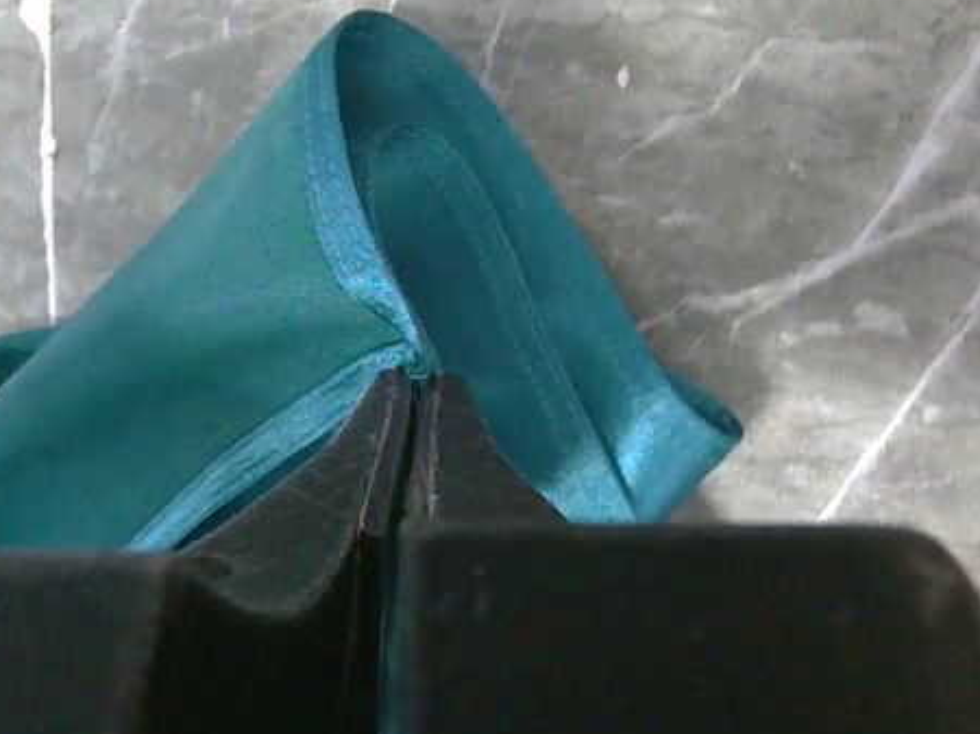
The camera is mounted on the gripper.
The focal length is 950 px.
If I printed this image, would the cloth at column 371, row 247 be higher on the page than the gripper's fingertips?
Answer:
Yes.
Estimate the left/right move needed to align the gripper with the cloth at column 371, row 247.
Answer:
The horizontal offset in the image from the tool tip to the cloth at column 371, row 247 is 0.9 centimeters left.
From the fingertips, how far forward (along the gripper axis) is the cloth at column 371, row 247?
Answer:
The approach depth from the fingertips to the cloth at column 371, row 247 is about 2.2 centimeters.
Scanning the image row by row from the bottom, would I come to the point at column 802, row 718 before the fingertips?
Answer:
Yes.
